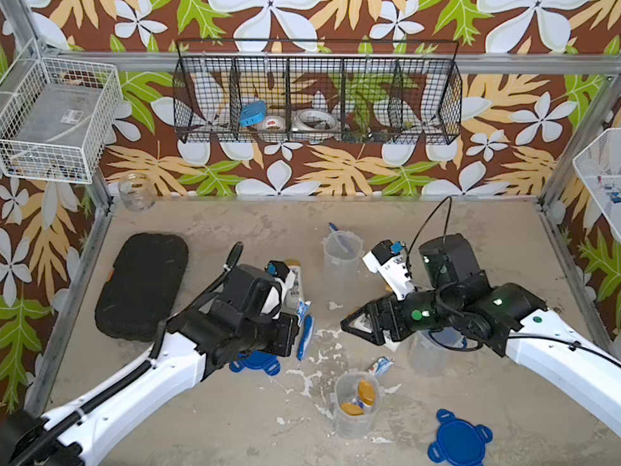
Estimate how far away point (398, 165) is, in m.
1.20
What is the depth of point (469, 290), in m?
0.61
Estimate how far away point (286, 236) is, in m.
1.16
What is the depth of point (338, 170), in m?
1.20
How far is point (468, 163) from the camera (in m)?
1.19
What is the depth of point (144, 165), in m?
1.18
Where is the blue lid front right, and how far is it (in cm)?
(461, 443), 84.0 cm
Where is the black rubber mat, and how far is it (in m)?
(139, 295), 0.964 m
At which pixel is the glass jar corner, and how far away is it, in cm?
(138, 191), 124.0 cm
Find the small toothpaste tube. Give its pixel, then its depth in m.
(383, 364), 0.931 m
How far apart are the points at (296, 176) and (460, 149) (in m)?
0.42
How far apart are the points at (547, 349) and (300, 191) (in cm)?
84.2
